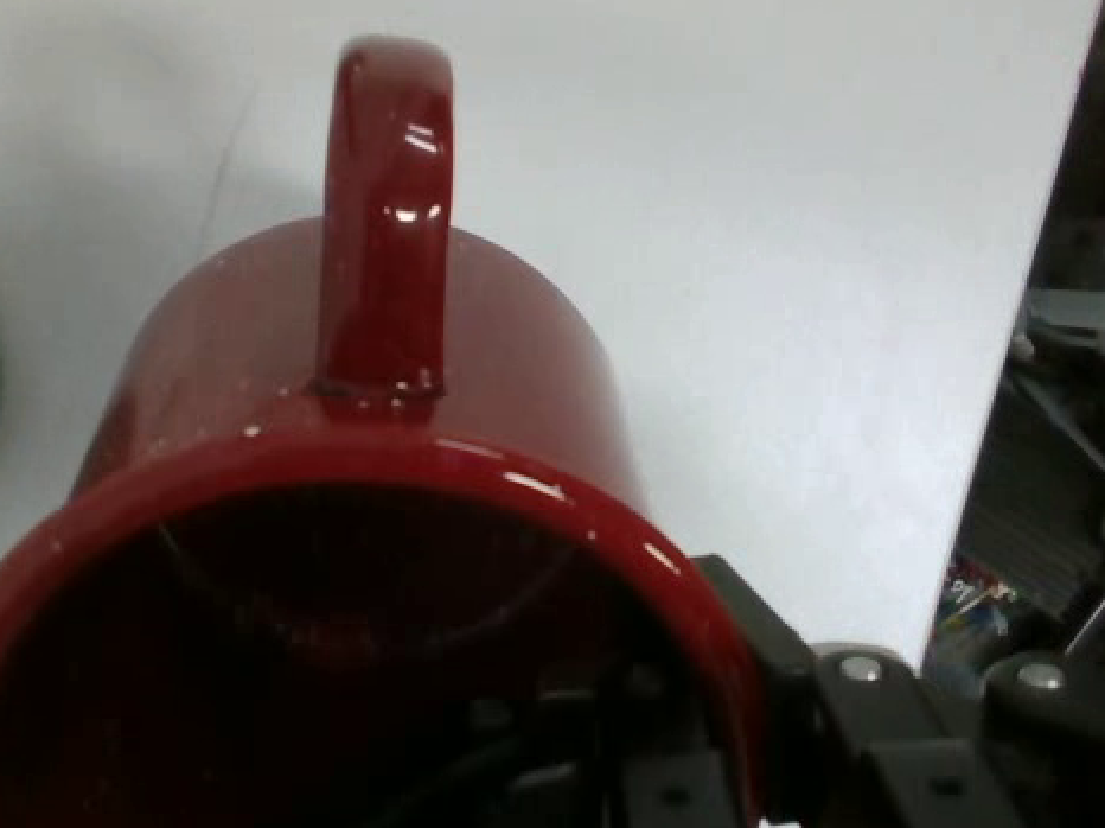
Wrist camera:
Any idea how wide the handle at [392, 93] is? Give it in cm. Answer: 1.2 cm.
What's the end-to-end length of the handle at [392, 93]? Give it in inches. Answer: 1.4 in.
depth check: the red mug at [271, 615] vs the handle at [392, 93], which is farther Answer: The red mug.
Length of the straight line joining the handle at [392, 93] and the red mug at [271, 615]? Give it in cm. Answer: 11.8 cm.
